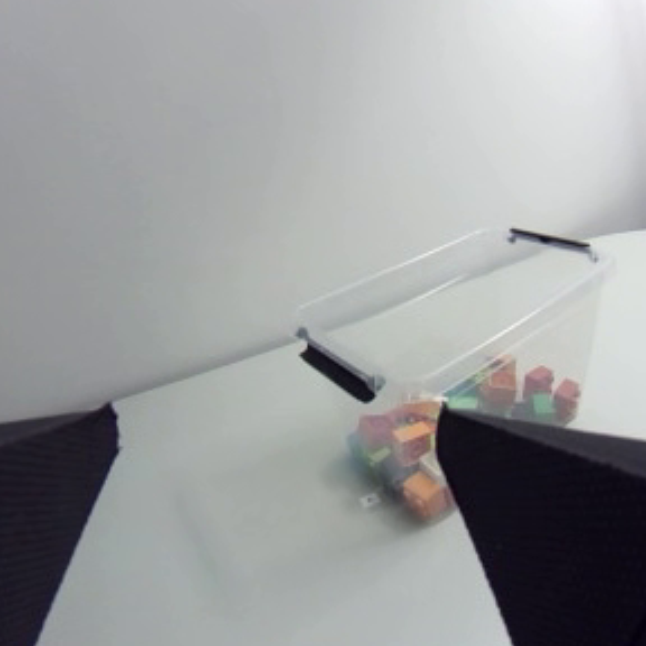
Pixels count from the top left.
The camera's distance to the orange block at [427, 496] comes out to forty centimetres.
